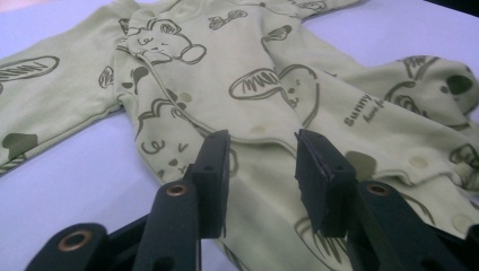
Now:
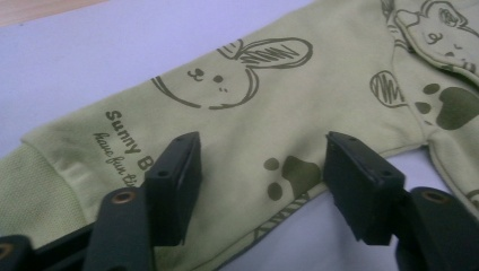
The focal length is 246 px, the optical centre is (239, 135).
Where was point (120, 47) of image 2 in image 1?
out of view
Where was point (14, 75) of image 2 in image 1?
out of view
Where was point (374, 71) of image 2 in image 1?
[103, 69]
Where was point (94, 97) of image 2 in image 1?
out of view
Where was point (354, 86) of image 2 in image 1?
[85, 80]
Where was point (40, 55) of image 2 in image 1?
out of view
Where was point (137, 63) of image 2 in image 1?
out of view
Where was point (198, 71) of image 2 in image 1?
out of view
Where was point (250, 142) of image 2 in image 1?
out of view
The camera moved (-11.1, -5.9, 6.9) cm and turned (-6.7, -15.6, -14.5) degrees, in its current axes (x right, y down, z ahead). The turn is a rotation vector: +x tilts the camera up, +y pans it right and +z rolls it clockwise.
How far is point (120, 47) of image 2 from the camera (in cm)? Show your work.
In image 1: out of view, so can't triangulate
Depth ≈ 14.8 cm
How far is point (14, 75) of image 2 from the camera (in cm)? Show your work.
In image 1: out of view, so can't triangulate
Depth ≈ 13.5 cm
